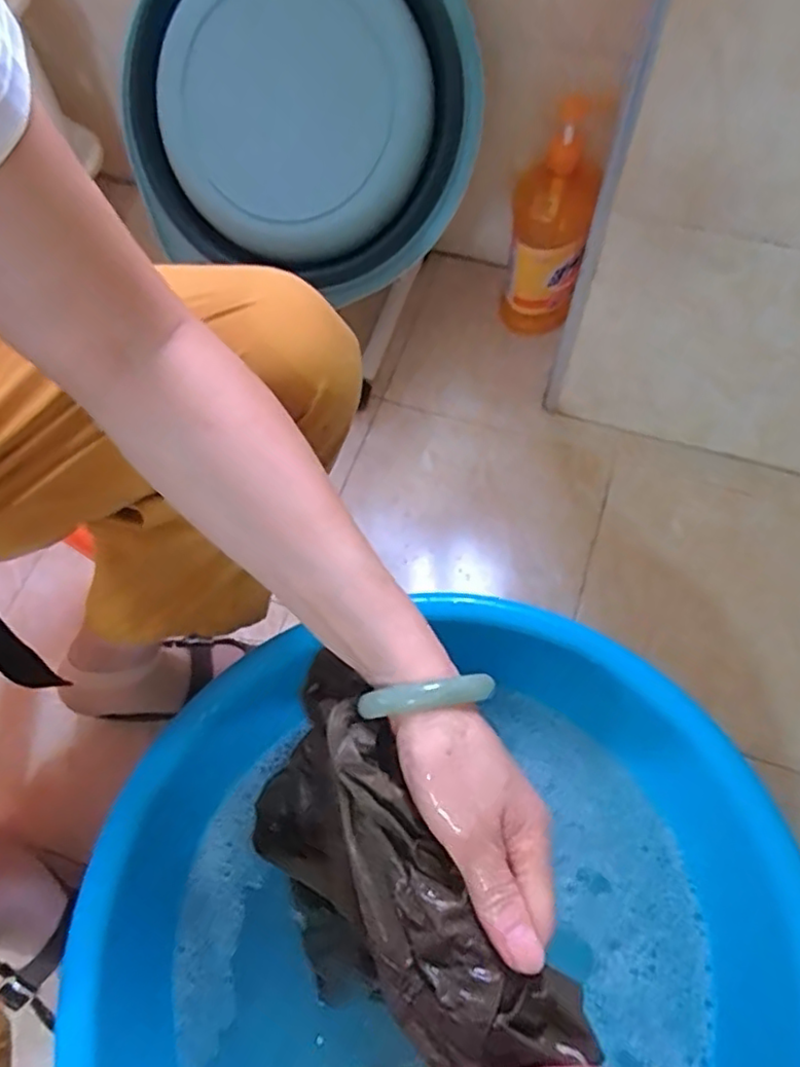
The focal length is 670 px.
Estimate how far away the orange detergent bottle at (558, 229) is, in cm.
80.3
